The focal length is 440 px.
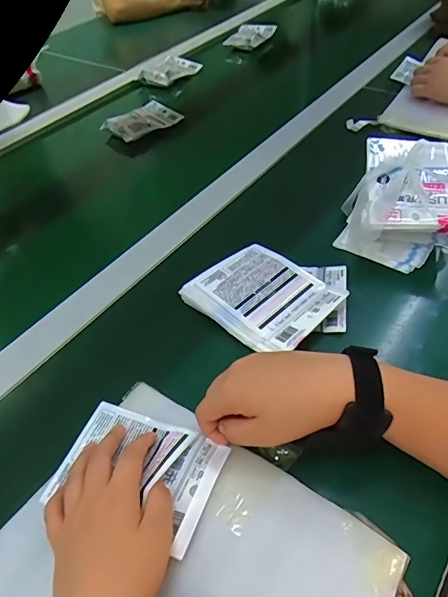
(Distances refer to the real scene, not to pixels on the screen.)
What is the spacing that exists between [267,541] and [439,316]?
0.29 metres

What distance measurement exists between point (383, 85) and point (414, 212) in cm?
45.5

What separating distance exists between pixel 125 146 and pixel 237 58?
0.45 metres

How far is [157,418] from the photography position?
0.40 m

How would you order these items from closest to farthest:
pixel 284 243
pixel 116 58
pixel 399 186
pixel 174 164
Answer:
pixel 399 186, pixel 284 243, pixel 116 58, pixel 174 164

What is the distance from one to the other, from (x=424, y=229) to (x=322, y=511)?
32.4 cm

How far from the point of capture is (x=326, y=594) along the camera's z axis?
0.983 ft

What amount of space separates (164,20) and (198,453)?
1.37m

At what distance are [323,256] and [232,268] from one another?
256 mm

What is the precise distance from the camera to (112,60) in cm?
134.7

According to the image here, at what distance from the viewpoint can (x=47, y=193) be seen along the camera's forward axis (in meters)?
1.96

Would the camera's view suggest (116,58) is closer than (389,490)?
No

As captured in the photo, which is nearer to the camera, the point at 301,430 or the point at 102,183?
the point at 301,430

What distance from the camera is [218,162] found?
1.43 metres

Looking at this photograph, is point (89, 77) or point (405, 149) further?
point (89, 77)

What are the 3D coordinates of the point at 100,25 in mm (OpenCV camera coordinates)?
(-357, -788, 1279)

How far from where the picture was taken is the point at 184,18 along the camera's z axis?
4.432ft

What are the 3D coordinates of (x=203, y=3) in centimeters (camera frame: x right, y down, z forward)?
(-6.0, -87.2, 130.7)

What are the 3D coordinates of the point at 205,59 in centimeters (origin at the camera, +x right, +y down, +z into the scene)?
(-4.7, -59.8, 110.5)

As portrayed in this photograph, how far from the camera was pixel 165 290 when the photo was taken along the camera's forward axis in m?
0.92

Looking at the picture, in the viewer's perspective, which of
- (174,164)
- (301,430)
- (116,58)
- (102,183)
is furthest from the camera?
(102,183)

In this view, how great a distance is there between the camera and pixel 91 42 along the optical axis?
1304 mm

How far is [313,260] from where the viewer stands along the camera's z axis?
0.73 meters
